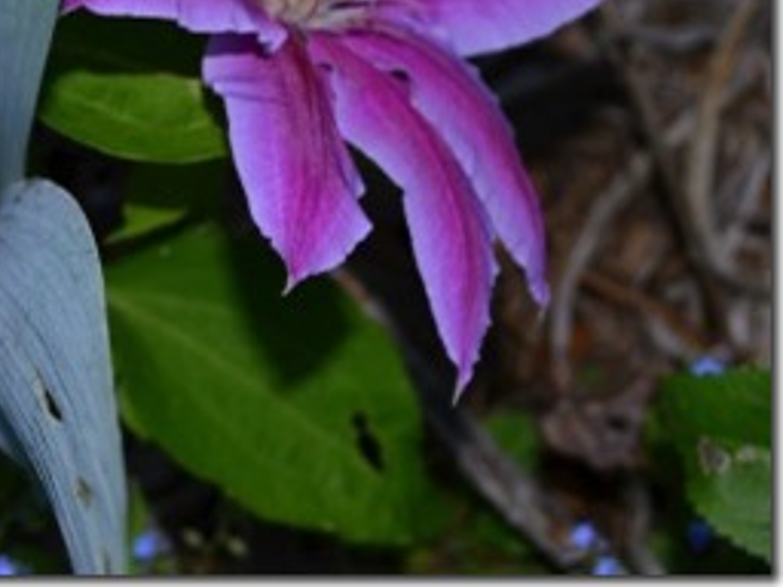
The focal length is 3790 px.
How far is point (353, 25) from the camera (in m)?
0.659
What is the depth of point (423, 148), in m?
0.635
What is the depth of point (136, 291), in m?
0.736
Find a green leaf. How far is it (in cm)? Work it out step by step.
Location: (50, 368)
Endpoints: (16, 188), (90, 573)
Size in the image = √((90 - 16)² + (573 - 188)²) = 392 px
Physical size ≈ 6.1 cm
Depth = focal length · physical size / size in the image = 3790 · 6.1 / 392 = 59.0 cm
